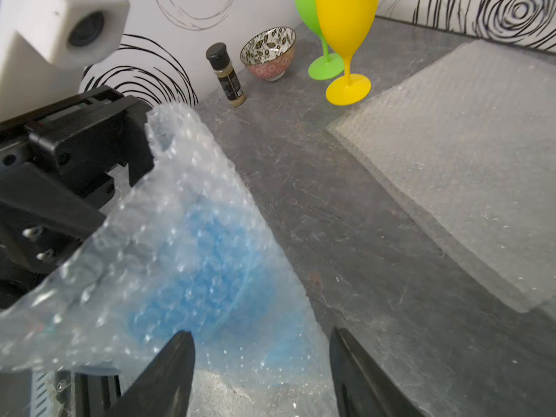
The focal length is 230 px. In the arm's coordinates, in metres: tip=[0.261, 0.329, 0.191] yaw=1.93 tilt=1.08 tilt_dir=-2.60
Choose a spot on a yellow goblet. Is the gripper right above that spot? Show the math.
Yellow goblet: pixel (345, 16)
Spot straight below the gripper: (317, 361)
Gap right in the picture ≈ 0.092 m
Gap up in the picture ≈ 0.342 m
Picture right, in the arm's axes = (cos(yaw), sin(yaw)) = (cos(1.93), sin(1.93)) = (-0.352, 0.936)
Picture up, in the arm's axes = (-sin(yaw), cos(yaw)) = (-0.936, -0.352)
Move = gap right × picture right + gap up × picture up = 0.092 × (-0.352, 0.936) + 0.342 × (-0.936, -0.352) = (-0.352, -0.034) m
New position = tip + move = (0.261, 0.329) + (-0.352, -0.034) = (-0.091, 0.295) m
Distance to move = √((-0.352)² + (-0.034)²) = 0.354 m
Lined up (within 0.02 m)? 0.354 ≥ 0.02, so no
